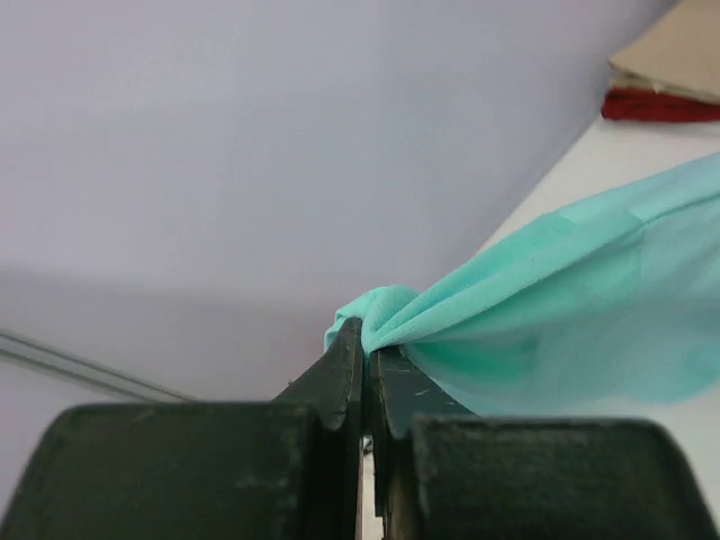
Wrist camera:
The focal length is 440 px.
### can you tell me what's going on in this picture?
a black gripper is pinching a piece of teal fabric above a pale surface, with some folded tan and red items in the top right corner.

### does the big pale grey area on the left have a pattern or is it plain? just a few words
plain, no pattern

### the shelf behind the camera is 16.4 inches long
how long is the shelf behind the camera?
the shelf behind the camera is 16.4 inches long.

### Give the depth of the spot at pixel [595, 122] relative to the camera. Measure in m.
roughly 0.843 m

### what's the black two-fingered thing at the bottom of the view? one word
gripper

